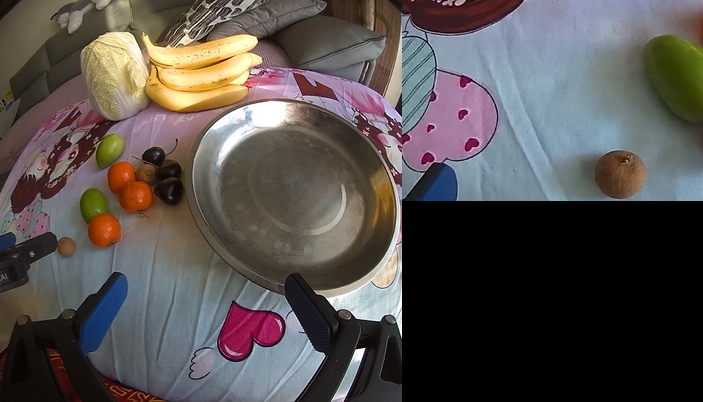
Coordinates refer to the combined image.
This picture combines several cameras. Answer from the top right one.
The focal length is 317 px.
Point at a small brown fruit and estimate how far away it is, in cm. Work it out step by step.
Pixel: (621, 174)
Edge pixels: (594, 174), (646, 174)
Apparent size = 646 - 594 = 52 px
Physical size ≈ 2.6 cm
Depth = focal length · physical size / apparent size = 317 · 2.6 / 52 = 15.9 cm
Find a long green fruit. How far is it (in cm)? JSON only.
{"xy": [685, 78], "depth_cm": 16.0}
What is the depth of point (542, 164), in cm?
16.7
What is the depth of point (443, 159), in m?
0.166
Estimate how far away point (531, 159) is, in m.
0.167
